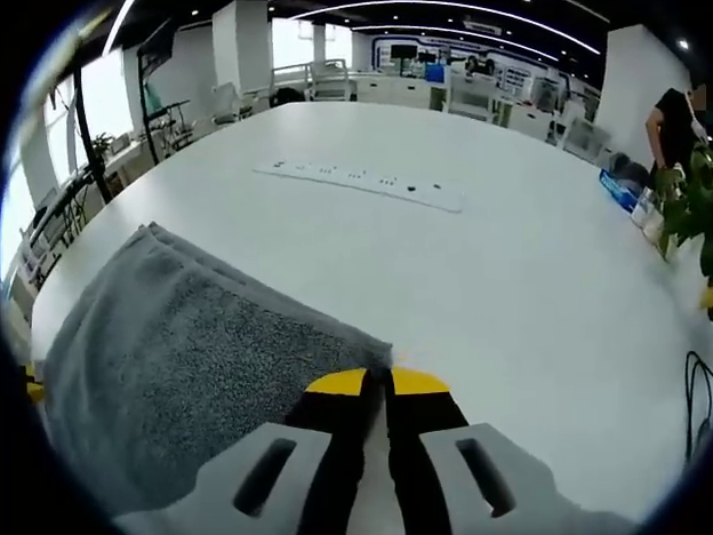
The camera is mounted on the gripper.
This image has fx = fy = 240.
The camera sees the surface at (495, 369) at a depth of 124 mm.
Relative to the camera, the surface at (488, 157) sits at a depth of 358 mm.
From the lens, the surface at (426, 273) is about 179 mm away.
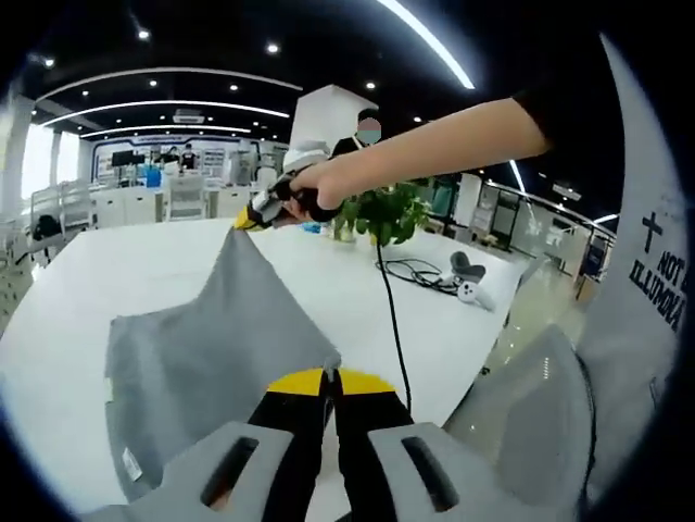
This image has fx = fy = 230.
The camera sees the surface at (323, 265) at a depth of 702 mm.
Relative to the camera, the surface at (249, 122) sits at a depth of 5264 mm.
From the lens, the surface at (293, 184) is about 306 mm away.
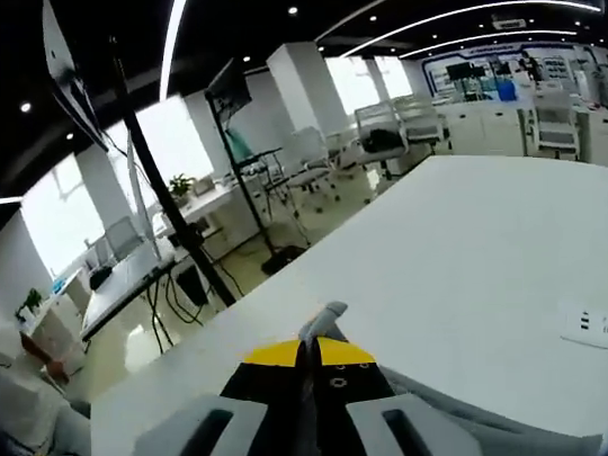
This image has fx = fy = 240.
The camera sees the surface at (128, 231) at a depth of 2642 mm.
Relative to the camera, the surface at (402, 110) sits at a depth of 2232 mm.
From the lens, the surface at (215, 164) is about 4158 mm away.
